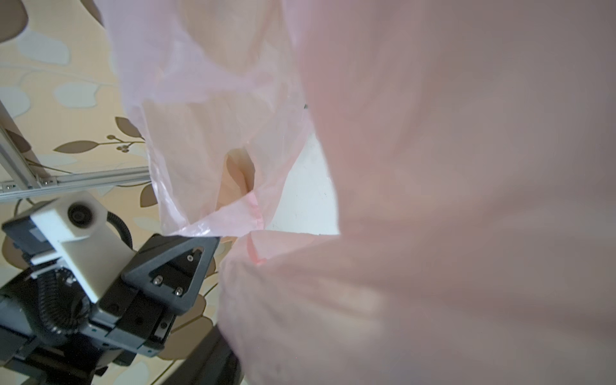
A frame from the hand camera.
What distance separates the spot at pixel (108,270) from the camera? ~19.4 centimeters
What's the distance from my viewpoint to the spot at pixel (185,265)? ~20.6 centimeters
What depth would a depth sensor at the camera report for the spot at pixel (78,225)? ~18.4 centimeters
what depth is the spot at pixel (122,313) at ~18.1 centimeters
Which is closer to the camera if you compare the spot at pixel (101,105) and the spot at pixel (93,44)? The spot at pixel (93,44)
